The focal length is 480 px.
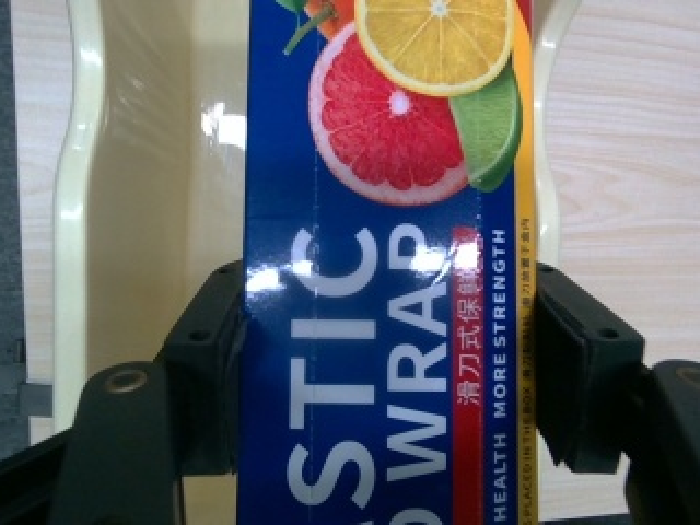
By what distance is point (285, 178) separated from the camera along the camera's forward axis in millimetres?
84

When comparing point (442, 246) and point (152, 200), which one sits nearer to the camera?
point (442, 246)

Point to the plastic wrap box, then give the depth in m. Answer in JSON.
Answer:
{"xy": [386, 285], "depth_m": 0.083}

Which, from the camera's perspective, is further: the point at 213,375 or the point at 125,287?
the point at 125,287

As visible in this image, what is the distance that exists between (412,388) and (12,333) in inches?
41.12

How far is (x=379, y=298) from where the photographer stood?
0.273 feet

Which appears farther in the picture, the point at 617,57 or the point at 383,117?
the point at 617,57

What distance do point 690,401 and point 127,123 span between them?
0.622 ft

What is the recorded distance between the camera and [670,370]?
0.069 metres

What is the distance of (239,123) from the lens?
293 mm

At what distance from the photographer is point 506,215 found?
8.6cm

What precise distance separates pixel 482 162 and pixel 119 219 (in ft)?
0.458

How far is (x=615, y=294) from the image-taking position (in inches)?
14.07

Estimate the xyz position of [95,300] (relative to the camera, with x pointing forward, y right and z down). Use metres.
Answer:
(0.153, -0.084, 0.013)

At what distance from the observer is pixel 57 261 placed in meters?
0.143

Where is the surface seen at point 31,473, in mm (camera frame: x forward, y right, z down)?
(62, -43, 28)

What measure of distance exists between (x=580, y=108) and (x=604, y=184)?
2.26 inches

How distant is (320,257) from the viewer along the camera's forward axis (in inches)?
3.28
